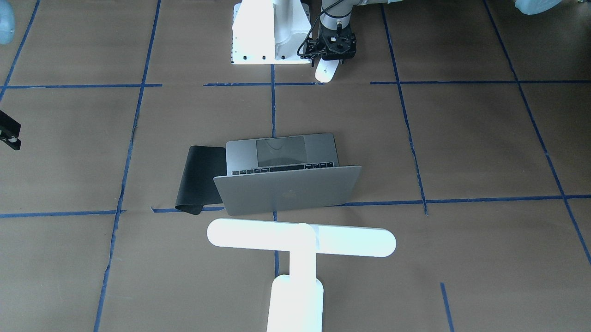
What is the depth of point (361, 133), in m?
0.939
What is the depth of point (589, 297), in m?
0.778
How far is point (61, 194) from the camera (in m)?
0.823
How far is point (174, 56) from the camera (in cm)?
102.0
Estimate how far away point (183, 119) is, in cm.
93.0
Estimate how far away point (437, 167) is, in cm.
90.8
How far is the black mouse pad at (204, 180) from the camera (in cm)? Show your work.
Edge pixels: (196, 215), (213, 145)
Actual size ~ 19.8 cm
Size in pixels = sqrt((213 - 196)**2 + (215 - 145)**2) = 72 px
Focal length ~ 320 px
Distance = focal length * actual size / size in pixels = 320 * 19.8 / 72 = 88.0 cm
